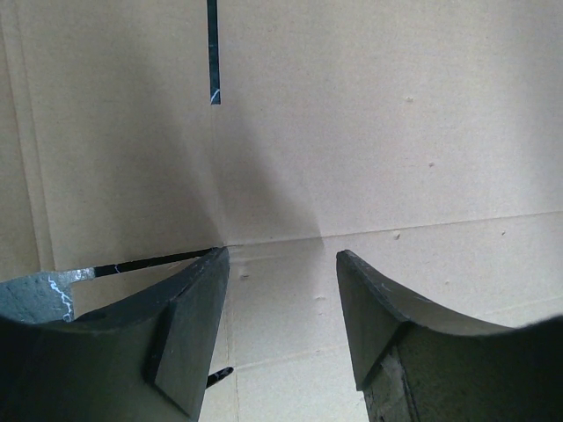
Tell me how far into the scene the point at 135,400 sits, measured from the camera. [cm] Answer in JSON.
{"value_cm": 6.5}
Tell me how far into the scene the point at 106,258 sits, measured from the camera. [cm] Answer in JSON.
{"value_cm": 13.0}
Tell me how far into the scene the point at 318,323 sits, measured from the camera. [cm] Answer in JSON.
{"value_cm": 17.0}
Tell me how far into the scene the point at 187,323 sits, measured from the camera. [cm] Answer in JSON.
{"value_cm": 9.1}
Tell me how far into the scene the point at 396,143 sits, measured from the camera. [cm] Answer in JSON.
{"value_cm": 16.6}
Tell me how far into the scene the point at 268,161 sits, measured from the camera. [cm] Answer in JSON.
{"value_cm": 14.5}
